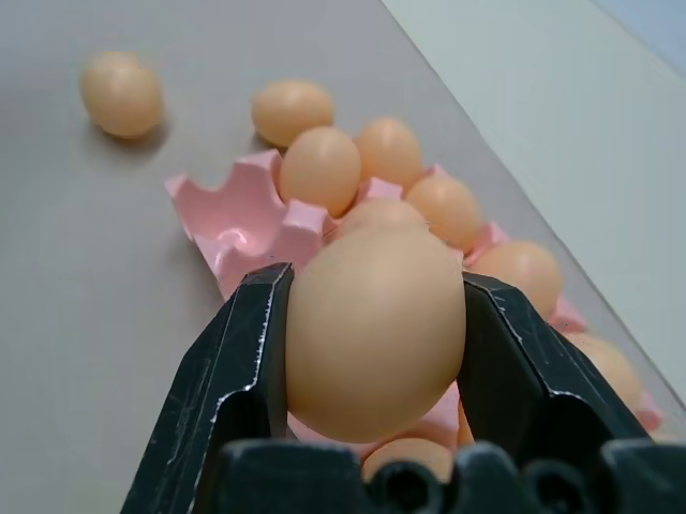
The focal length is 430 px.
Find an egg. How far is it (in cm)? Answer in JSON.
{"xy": [375, 326], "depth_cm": 7.7}
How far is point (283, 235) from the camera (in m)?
0.18
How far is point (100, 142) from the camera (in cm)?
22.5
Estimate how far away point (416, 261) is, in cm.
8.4
